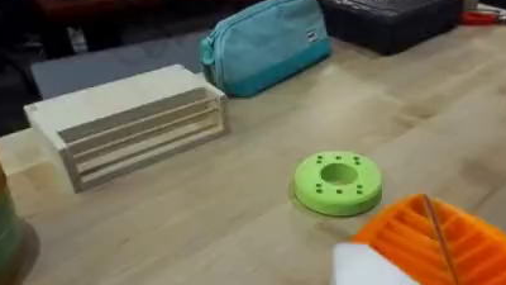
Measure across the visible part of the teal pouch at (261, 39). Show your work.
True span ≈ 10.6 cm
Edges: (246, 8), (281, 80)
Apparent span = sqrt((281 - 246)^2 + (80 - 8)^2) = 80 px
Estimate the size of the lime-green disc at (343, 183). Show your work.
True span ≈ 8.5 cm
Edges: (294, 183), (381, 183)
Apparent span = 381 - 294 = 87 px
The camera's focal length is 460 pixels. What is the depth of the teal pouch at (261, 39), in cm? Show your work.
Depth = focal length * true span / apparent span = 460 * 10.6 / 80 = 61.0 cm
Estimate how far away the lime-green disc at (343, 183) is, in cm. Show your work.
Depth = focal length * true span / apparent span = 460 * 8.5 / 87 = 44.9 cm
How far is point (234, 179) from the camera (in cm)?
48.3
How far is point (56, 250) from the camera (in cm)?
39.8
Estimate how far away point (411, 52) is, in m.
0.77
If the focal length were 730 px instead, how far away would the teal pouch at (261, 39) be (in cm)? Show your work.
Depth = focal length * true span / apparent span = 730 * 10.6 / 80 = 96.7 cm
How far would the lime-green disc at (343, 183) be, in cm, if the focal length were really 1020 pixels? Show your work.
Depth = focal length * true span / apparent span = 1020 * 8.5 / 87 = 99.7 cm
